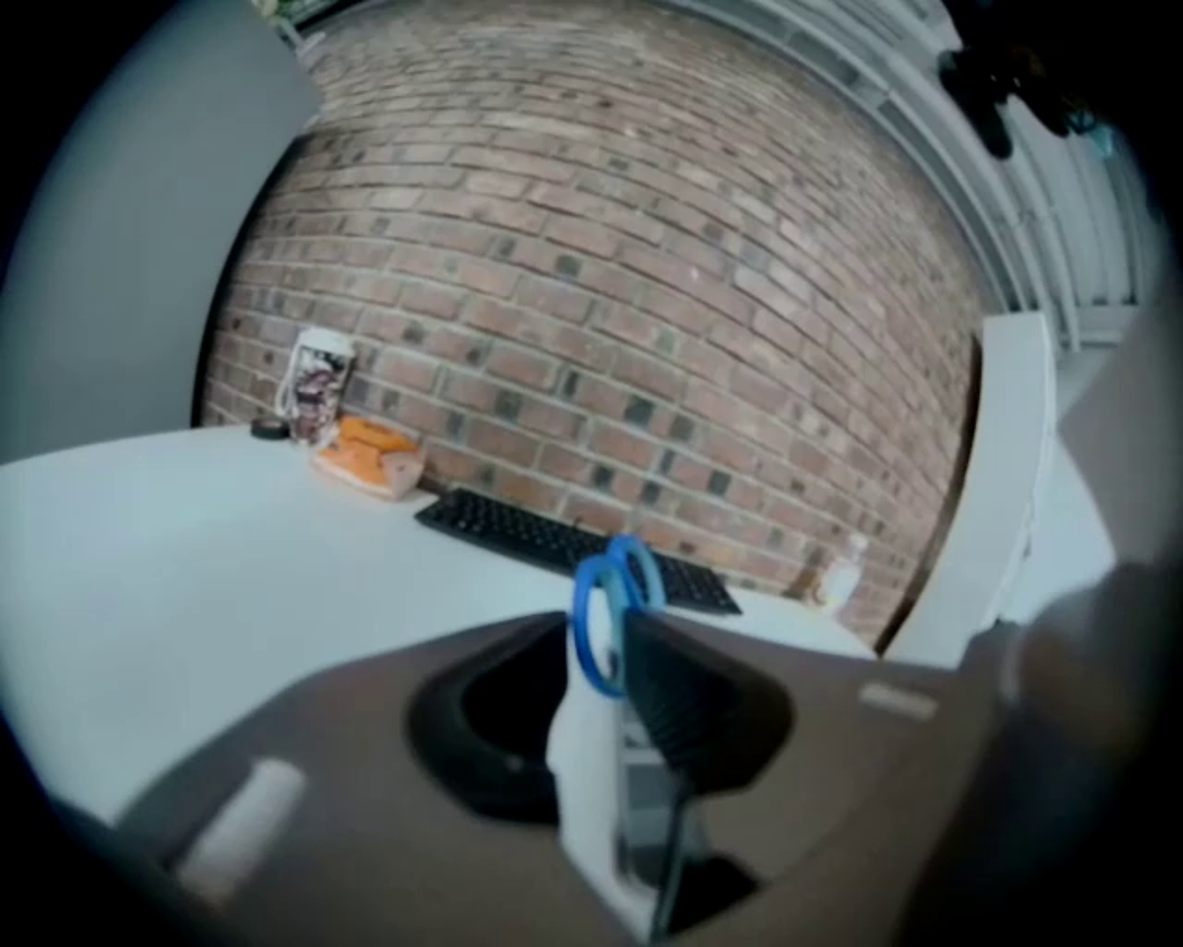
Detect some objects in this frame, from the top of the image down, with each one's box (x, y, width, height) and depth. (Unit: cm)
- orange wipes package: [312, 416, 113, 85], 30.1 cm
- black keyboard: [416, 488, 325, 126], 33.3 cm

